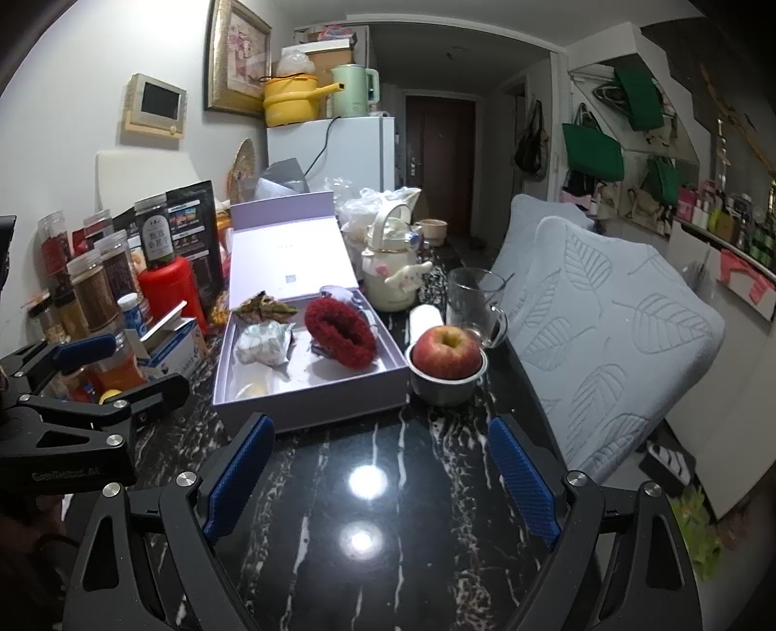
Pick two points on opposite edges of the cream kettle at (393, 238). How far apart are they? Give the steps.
Actual span: about 19.2 cm
Edges: (389, 200), (403, 309)
Span in the image = sqrt((403 - 389)^2 + (309 - 200)^2) = 110 px
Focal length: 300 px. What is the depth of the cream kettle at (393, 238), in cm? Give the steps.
Distance from the camera = focal length * actual span / span in the image = 300 * 19.2 / 110 = 52.4 cm
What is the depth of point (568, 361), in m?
0.418
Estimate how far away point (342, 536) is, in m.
0.215
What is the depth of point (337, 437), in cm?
31.4
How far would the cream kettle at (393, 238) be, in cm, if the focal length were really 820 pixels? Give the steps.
Distance from the camera = focal length * actual span / span in the image = 820 * 19.2 / 110 = 143.1 cm
